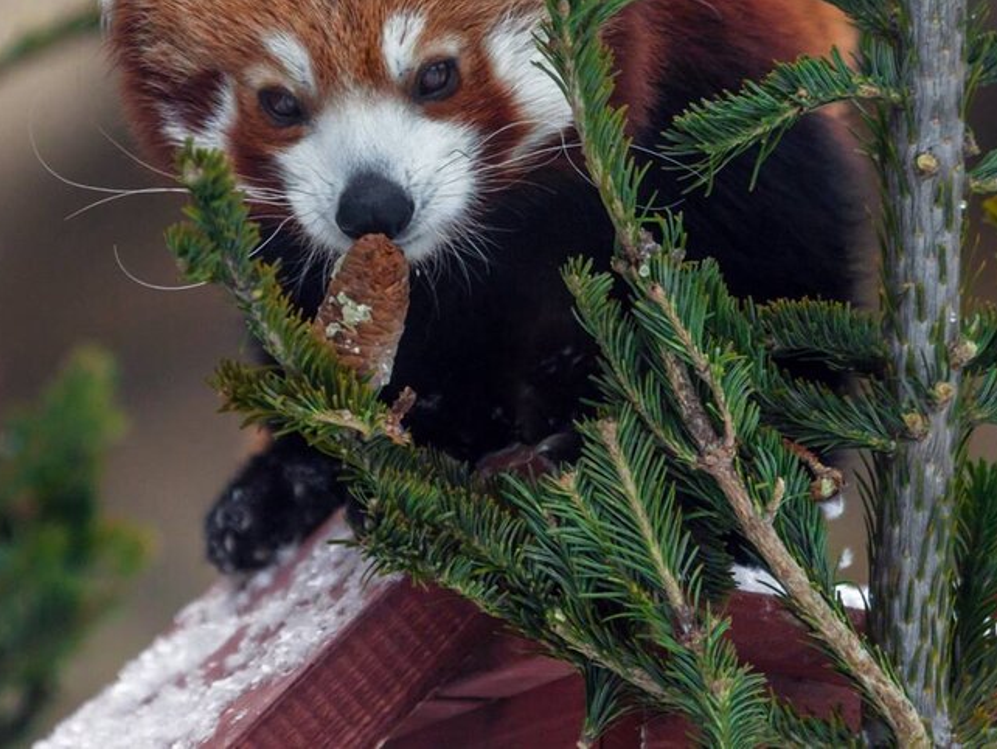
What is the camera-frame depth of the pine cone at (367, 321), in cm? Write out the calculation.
Edge pixels: (383, 235), (347, 366)
Physical size across the view ≈ 4.2 cm
Size in the image = sqrt((383 - 347)^2 + (366 - 235)^2) = 136 px
Focal length ≈ 25850 px
Distance from the camera = focal length * physical size / size in the image = 25850 * 4.2 / 136 = 798.3 cm
